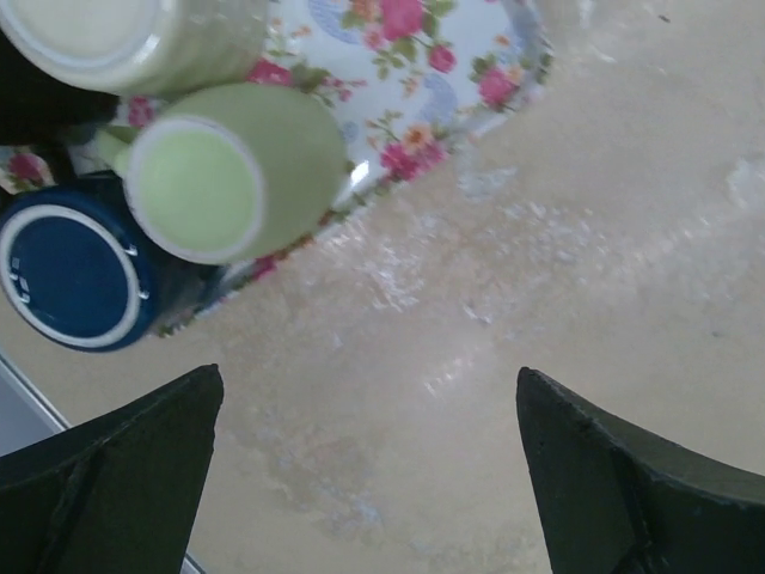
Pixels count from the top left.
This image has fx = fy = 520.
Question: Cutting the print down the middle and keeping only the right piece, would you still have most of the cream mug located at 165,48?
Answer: no

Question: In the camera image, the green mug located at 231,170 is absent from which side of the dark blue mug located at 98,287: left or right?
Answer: left

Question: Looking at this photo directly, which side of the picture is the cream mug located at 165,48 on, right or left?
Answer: left

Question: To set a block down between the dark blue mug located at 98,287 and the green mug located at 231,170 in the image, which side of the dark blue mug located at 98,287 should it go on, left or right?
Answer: right

